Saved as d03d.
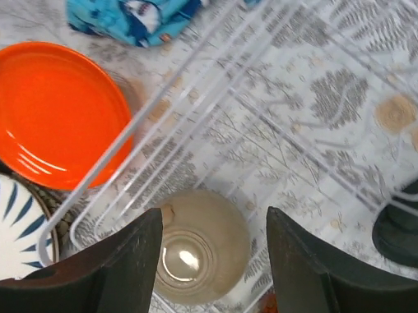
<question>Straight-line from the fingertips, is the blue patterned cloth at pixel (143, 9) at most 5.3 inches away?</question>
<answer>no</answer>
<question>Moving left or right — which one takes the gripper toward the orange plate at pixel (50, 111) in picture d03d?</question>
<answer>left</answer>
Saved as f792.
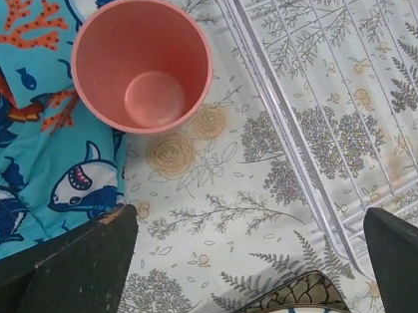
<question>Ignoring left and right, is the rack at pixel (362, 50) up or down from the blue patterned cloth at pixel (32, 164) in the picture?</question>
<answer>up</answer>
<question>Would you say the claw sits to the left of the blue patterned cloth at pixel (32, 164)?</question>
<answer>no</answer>
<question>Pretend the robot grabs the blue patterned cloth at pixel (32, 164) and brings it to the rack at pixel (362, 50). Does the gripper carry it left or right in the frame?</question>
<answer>right</answer>
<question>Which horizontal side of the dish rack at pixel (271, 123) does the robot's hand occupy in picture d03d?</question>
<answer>left</answer>
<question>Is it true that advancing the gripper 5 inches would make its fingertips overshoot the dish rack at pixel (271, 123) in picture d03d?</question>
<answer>no</answer>
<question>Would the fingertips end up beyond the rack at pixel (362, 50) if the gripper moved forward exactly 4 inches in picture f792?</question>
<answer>no</answer>
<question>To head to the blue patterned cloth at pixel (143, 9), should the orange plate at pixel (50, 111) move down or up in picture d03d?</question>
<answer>up</answer>
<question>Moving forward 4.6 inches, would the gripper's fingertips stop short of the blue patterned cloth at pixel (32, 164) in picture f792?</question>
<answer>no</answer>
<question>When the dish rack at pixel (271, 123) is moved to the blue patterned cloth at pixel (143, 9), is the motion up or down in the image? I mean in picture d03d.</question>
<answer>up</answer>
